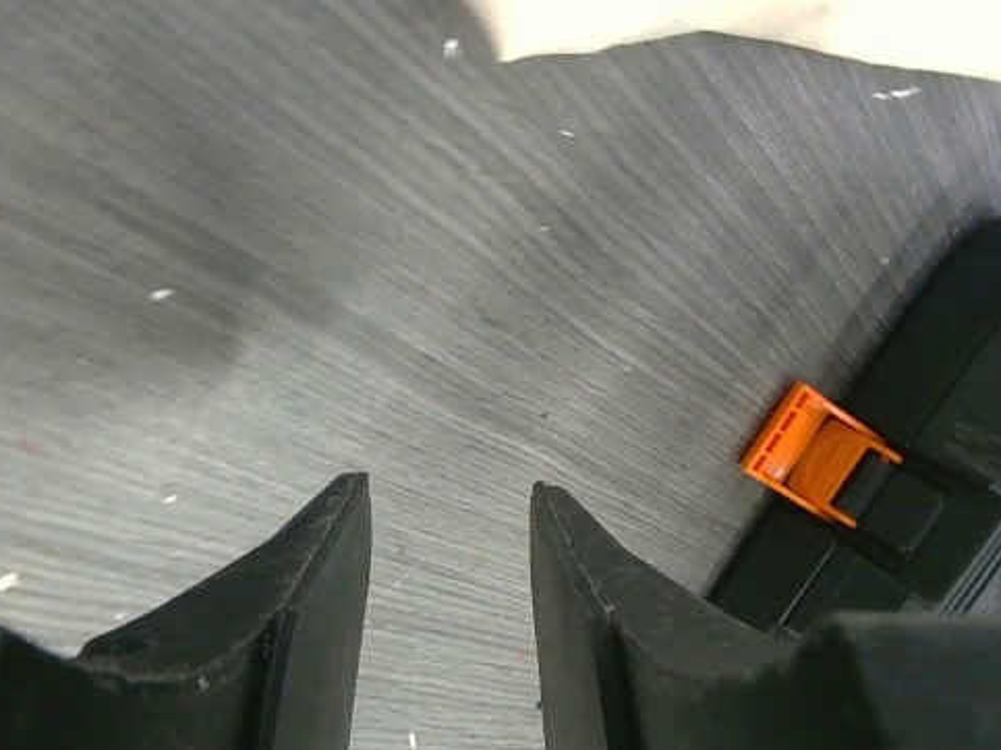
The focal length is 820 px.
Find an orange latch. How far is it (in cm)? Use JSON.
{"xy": [811, 448], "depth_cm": 29.8}
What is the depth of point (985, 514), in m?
0.267
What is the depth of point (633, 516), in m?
0.269
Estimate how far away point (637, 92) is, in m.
0.189
